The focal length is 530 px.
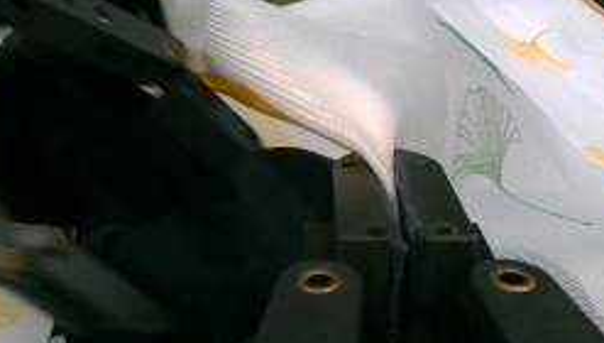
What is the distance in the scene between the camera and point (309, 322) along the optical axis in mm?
64

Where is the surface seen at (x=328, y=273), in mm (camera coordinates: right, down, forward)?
(4, 14, 74)

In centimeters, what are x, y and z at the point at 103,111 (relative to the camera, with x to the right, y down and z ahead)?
(-5.5, -1.7, 15.3)

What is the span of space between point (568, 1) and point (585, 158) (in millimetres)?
173

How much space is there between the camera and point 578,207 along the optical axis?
11.30 inches

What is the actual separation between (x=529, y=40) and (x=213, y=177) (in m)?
0.31

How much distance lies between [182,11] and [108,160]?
5.0 cm

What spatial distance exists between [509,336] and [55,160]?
143 millimetres

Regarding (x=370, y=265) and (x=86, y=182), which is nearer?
(x=370, y=265)

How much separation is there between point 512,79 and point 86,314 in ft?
1.02

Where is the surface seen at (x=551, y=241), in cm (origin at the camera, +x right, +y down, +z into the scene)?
(13.0, 3.6, 26.8)

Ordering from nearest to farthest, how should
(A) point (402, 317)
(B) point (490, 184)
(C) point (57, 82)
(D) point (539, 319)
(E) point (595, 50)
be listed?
(D) point (539, 319) → (A) point (402, 317) → (C) point (57, 82) → (B) point (490, 184) → (E) point (595, 50)

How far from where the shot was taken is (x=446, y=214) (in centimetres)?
8.4

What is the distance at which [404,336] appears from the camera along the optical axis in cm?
8.6

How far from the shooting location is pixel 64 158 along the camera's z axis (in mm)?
162

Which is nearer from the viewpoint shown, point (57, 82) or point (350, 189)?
point (350, 189)

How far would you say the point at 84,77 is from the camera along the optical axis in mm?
149

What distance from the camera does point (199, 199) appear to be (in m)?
0.15

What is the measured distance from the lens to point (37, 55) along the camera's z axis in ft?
0.47

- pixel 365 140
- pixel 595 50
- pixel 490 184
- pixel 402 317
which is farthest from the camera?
pixel 595 50

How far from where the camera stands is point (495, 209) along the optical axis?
27.5cm

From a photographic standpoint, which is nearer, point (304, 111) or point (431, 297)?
point (431, 297)
